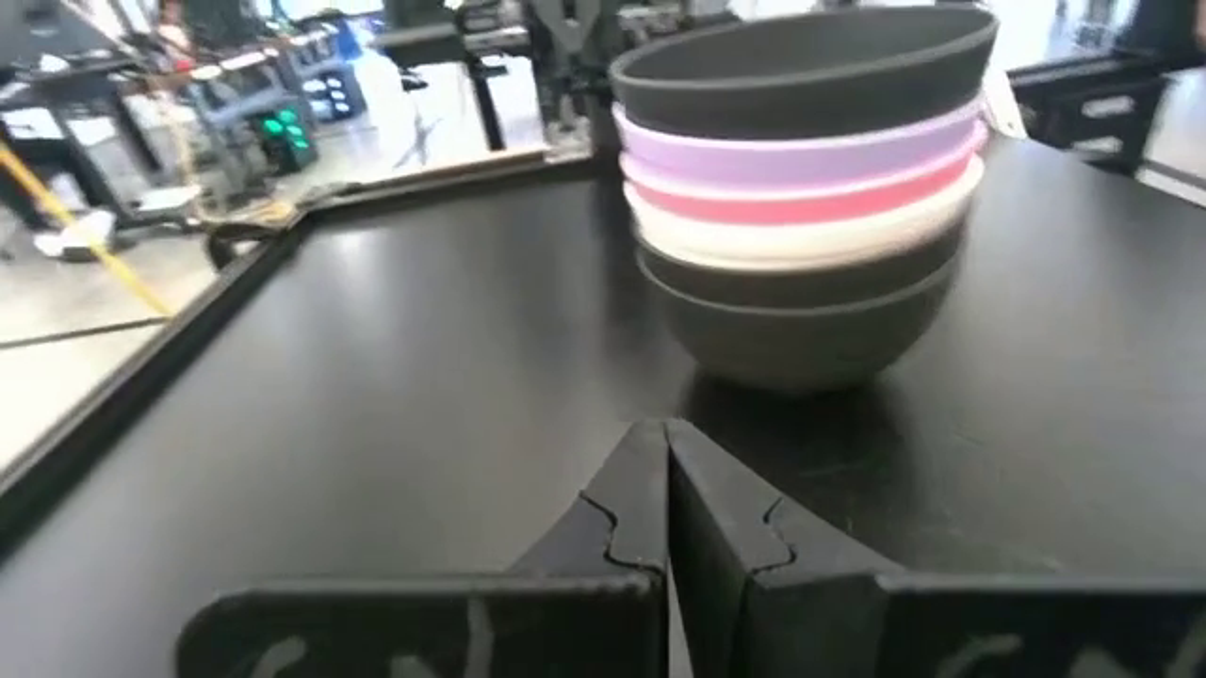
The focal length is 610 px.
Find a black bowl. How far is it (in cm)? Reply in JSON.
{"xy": [848, 72], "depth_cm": 19.2}
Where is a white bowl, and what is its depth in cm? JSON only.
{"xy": [835, 243], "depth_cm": 22.6}
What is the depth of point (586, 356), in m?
0.378
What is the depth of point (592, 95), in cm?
66.3
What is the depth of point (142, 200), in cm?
437.7
